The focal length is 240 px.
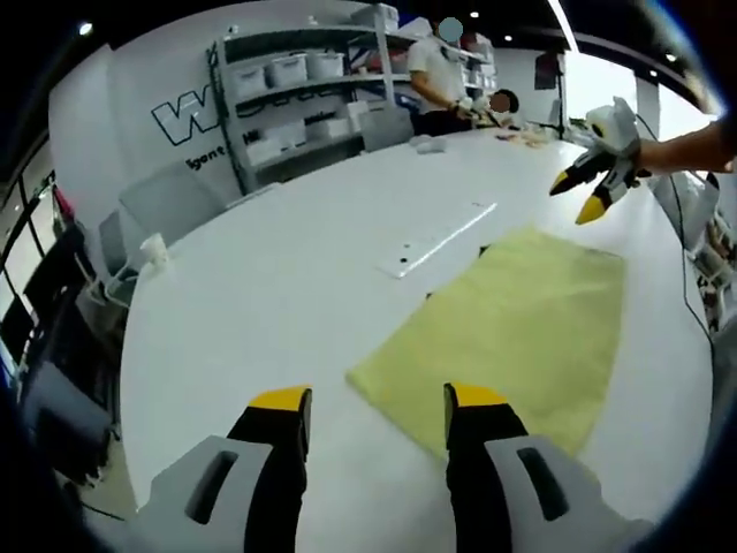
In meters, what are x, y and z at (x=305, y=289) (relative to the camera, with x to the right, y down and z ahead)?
(-0.086, 0.018, 0.307)

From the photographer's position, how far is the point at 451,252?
0.325 metres

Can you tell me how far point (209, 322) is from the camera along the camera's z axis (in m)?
0.282

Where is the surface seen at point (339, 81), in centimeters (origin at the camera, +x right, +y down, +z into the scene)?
(-27.7, -160.6, 153.6)

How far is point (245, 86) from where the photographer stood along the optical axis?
118.5 centimetres

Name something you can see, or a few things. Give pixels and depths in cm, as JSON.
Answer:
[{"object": "white table", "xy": [287, 277], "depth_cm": 33.5}]

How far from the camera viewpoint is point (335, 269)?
13.11 inches

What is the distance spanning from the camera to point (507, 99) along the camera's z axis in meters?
1.478

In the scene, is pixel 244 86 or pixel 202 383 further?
pixel 244 86

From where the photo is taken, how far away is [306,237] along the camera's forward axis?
414mm

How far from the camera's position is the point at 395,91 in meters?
2.625

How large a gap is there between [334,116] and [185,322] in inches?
106.59

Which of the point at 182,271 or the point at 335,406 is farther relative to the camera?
the point at 182,271

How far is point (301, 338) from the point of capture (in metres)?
0.248

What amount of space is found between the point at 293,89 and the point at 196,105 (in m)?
0.924

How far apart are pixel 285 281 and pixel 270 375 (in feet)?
0.476

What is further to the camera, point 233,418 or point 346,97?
point 346,97

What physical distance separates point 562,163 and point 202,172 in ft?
8.345
